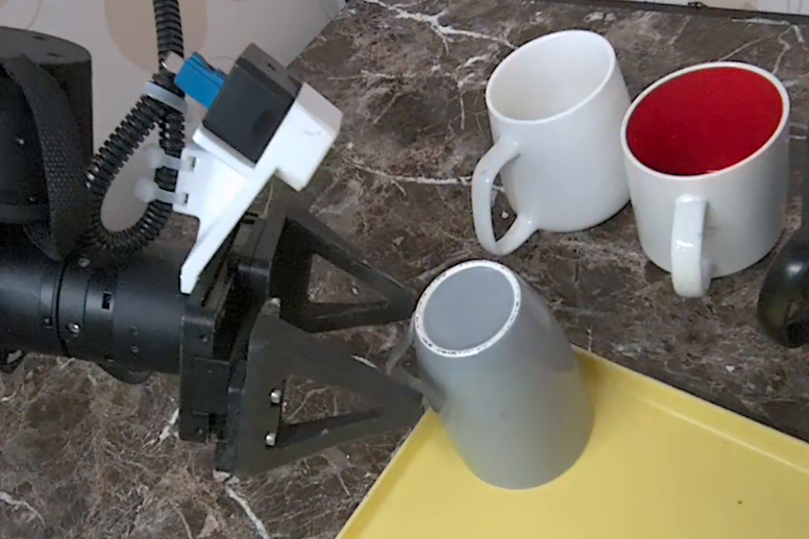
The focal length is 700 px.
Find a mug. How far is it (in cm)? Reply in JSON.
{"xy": [506, 381], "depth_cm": 31.9}
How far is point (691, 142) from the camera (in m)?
0.415
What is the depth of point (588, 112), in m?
0.403
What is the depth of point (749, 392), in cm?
36.7
